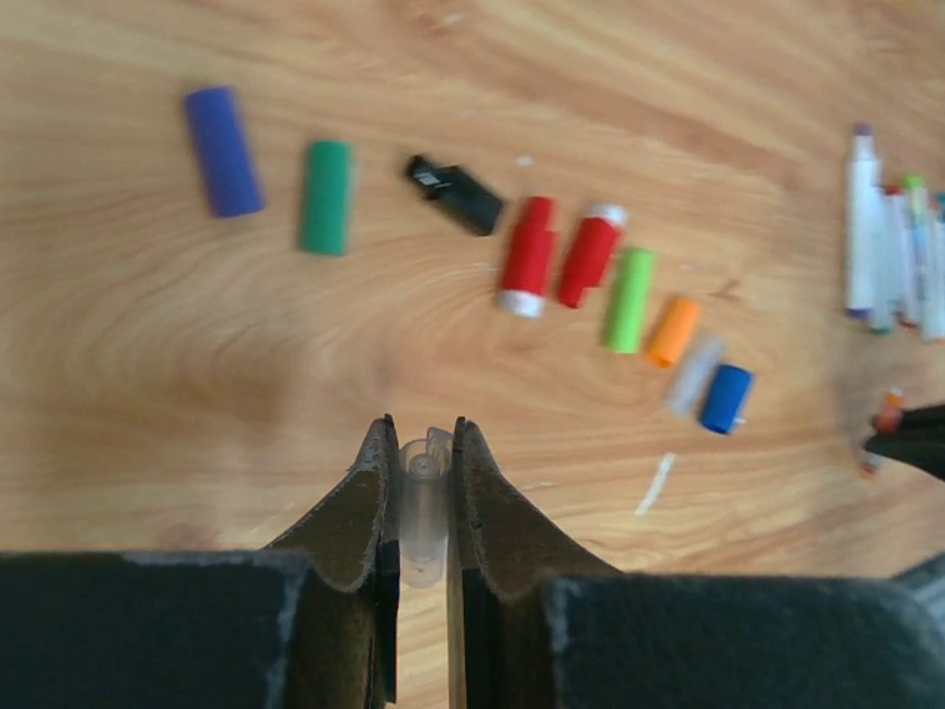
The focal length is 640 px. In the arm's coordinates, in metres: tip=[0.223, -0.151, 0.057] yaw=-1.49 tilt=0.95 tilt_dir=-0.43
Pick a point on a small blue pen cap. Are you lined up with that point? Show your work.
Small blue pen cap: pixel (226, 161)
Spot straight below the gripper: (332, 403)
Error right in the image: about -0.035 m
Error up in the image: about 0.064 m
Image right, in the arm's axes = (cos(yaw), sin(yaw)) = (cos(-1.49), sin(-1.49)) = (0.081, -0.997)
Image up, in the arm's axes = (-sin(yaw), cos(yaw)) = (0.997, 0.081)
Move = error right * image right + error up * image up = -0.035 * (0.081, -0.997) + 0.064 * (0.997, 0.081) = (0.061, 0.040) m
New position = tip + move = (0.223, -0.151) + (0.061, 0.040) = (0.284, -0.111) m
Distance to move = sqrt(0.061^2 + 0.040^2) = 0.073 m
Lined up (within 0.02 m)? 0.073 >= 0.02, so no
